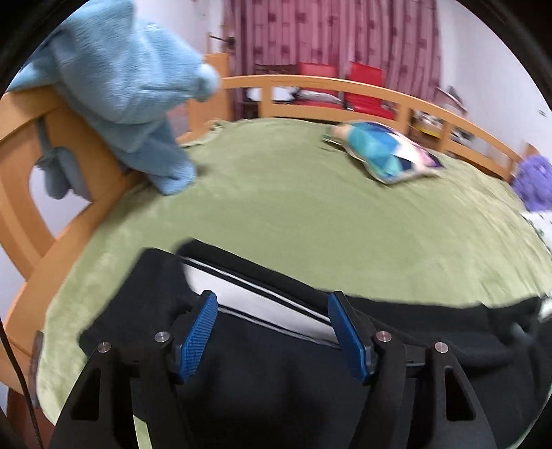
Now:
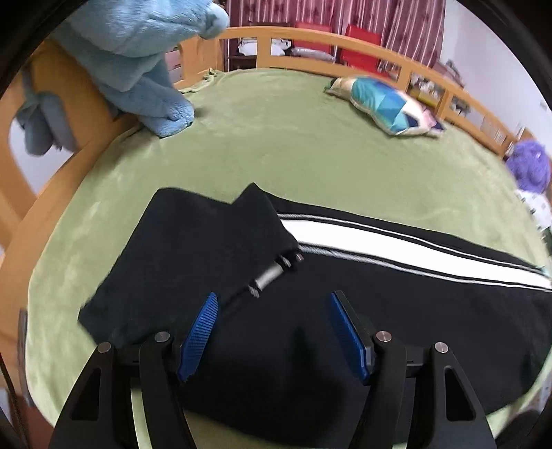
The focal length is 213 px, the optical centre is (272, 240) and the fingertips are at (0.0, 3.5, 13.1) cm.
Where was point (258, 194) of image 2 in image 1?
[240, 261]
